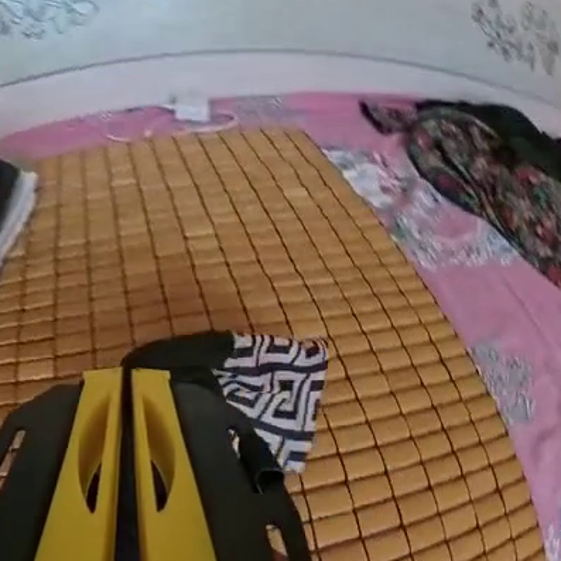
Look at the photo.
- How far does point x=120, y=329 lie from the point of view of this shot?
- 38.5 centimetres
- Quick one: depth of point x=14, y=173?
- 50.5 centimetres
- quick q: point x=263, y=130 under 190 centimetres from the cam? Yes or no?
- yes
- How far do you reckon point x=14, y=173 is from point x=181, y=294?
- 34.4 centimetres
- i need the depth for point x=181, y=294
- 43.5 centimetres
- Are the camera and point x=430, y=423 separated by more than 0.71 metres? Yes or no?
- no
